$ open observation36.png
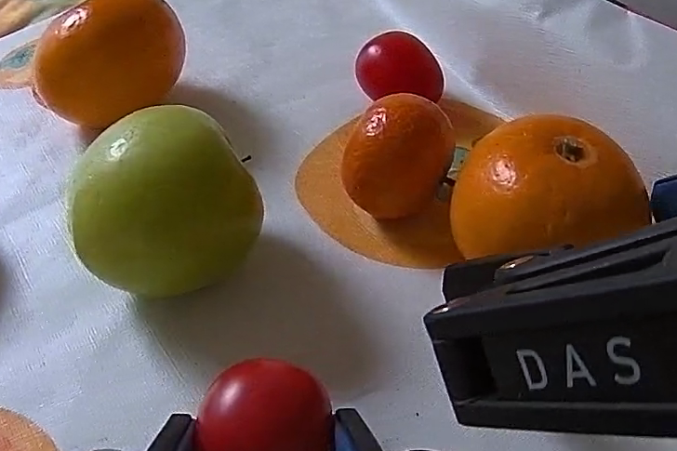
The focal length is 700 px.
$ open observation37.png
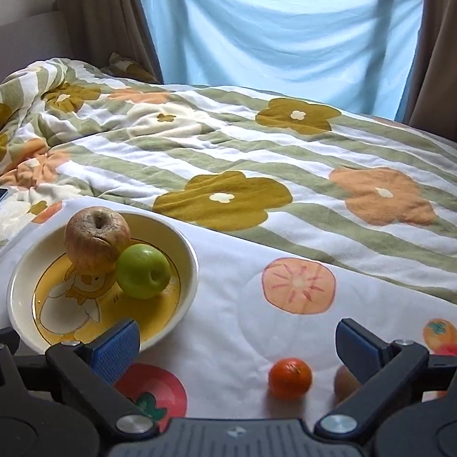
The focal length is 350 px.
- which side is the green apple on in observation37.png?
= left
